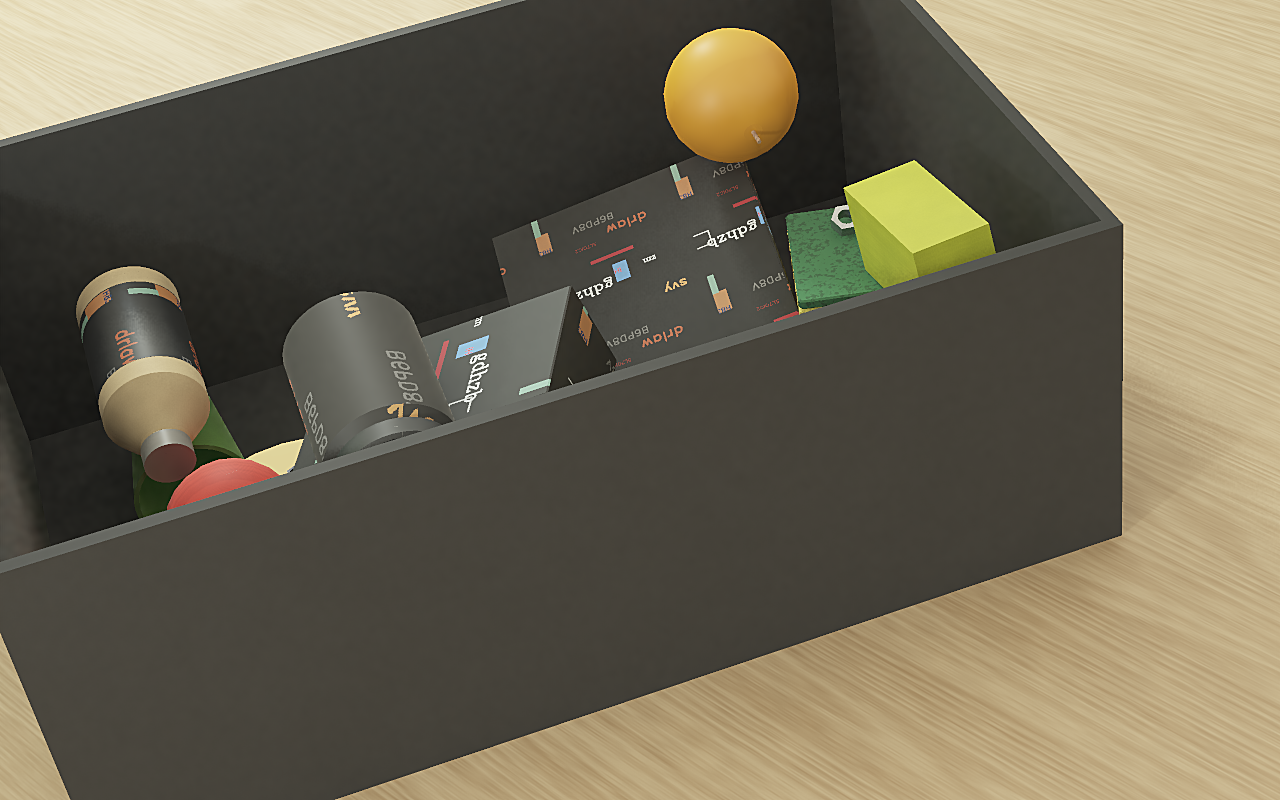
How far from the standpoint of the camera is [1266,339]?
4.830ft

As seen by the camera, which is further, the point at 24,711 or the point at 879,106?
the point at 879,106

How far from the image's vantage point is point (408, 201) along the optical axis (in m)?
1.534

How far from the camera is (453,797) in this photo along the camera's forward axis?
4.143 ft

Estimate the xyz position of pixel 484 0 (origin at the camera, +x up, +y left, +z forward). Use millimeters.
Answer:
(329, 128, 1933)

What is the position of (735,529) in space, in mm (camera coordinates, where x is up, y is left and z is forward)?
(-69, -51, 1252)

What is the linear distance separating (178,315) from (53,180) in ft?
0.390

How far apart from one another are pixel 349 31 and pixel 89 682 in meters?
0.873

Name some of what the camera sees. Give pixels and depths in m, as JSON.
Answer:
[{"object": "bottle", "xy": [144, 368], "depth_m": 1.364}]

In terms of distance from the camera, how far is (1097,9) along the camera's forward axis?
1.801 m

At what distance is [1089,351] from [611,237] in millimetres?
331

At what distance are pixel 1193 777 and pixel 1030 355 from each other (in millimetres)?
235

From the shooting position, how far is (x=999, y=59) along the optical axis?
5.787 ft

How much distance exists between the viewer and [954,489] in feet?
4.224

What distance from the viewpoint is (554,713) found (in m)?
1.288

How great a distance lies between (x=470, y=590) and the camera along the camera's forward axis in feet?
3.990

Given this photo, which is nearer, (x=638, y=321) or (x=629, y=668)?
(x=629, y=668)

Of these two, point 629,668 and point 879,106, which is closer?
point 629,668
